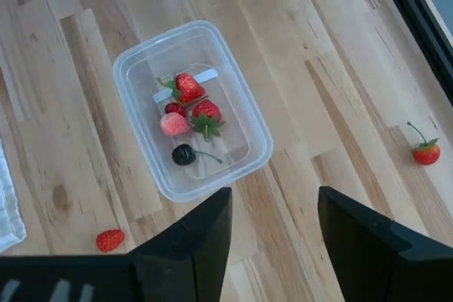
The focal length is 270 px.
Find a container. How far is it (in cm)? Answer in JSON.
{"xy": [189, 50], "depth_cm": 32.2}
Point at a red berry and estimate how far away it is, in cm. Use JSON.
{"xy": [174, 107], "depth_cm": 31.4}
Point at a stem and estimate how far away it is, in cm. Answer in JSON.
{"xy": [408, 122], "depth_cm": 32.7}
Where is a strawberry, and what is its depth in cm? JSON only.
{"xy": [110, 238], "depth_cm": 29.4}
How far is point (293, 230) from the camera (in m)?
0.310
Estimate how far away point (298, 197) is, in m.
0.315
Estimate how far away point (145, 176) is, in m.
0.321
